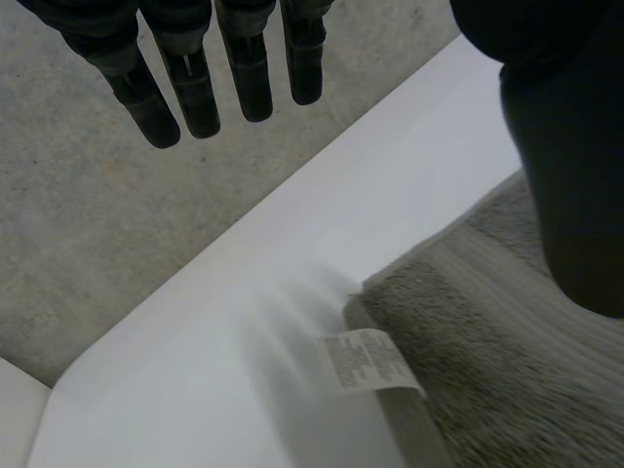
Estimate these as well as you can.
distance camera to pixel <51, 179> (m):
0.466
pixel <64, 309> camera depth (m):
0.506
farther object (pixel <192, 198> | pixel <24, 441>):
pixel <192, 198>
